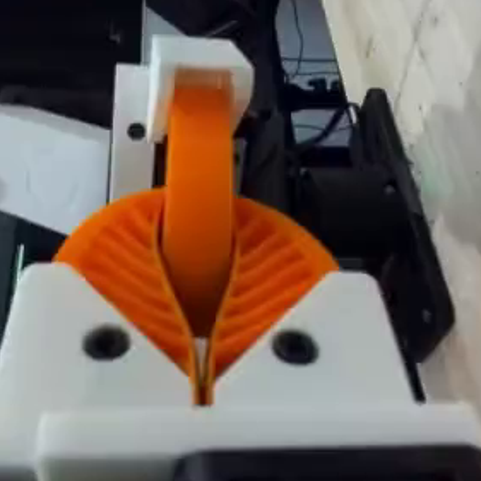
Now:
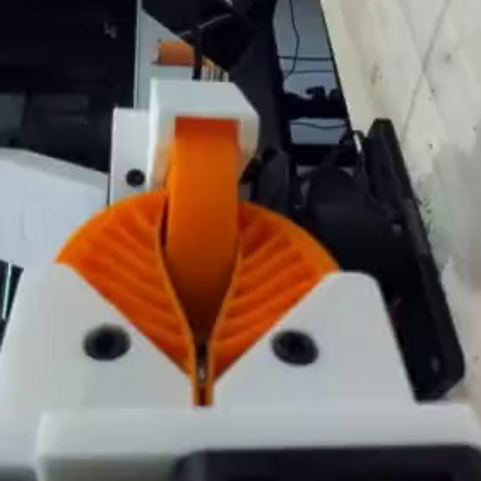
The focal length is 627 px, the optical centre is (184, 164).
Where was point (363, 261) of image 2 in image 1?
[358, 221]
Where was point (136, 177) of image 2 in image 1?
[137, 130]
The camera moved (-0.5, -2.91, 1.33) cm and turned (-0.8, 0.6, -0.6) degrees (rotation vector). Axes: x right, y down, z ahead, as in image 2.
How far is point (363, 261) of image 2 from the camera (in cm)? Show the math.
Same point in image 1: (358, 221)
Lens distortion: small
Without the rotation = (358, 221) rotated by (0.8, -0.6, 0.6) degrees = (350, 214)
Parallax in y = 214 − 261 = -47 px
Pixels from centre = 214 − 164 = 50 px
Depth = (focal length × move down − pixels from centre × move ahead) / parallax = (627 × (-2.91) − 50 × 1.33) / (-47) = (-1824.57 − 66.5) / (-47) = -1891.07 / (-47) = 40.2 cm
